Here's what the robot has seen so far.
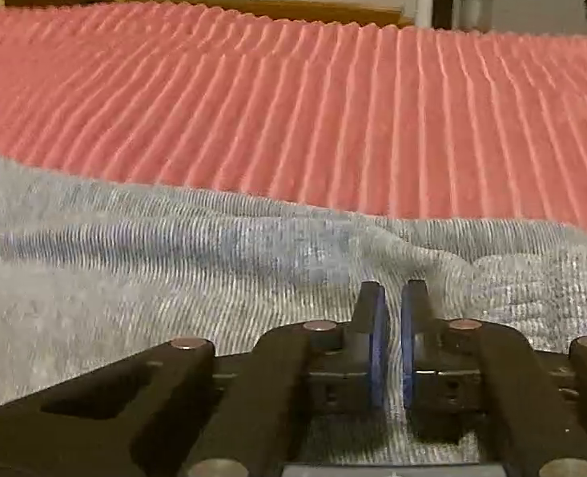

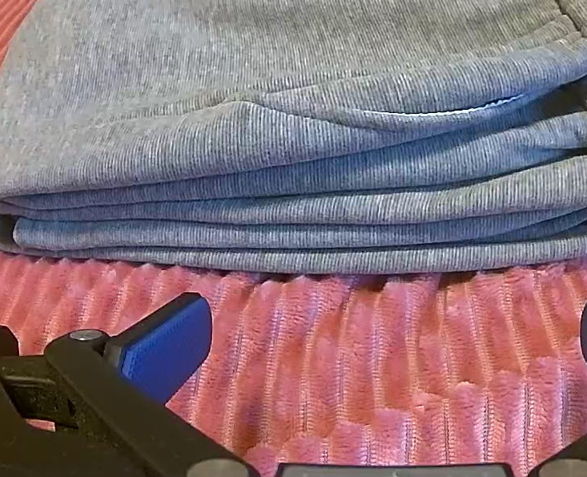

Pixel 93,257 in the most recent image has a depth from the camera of 23.0 centimeters.
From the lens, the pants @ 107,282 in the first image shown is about 16.4 centimeters away.
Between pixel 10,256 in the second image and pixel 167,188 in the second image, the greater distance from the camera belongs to pixel 10,256 in the second image.
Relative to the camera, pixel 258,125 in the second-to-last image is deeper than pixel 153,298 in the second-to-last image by 11.9 centimeters.
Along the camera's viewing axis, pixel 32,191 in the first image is 20.0 centimeters out.
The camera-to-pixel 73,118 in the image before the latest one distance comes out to 29.2 centimeters.
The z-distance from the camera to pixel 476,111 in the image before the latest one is 27.9 centimeters.
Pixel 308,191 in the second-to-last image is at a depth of 23.7 centimeters.
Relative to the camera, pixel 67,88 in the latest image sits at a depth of 22.2 centimeters.
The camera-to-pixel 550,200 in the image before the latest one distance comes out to 22.4 centimeters.
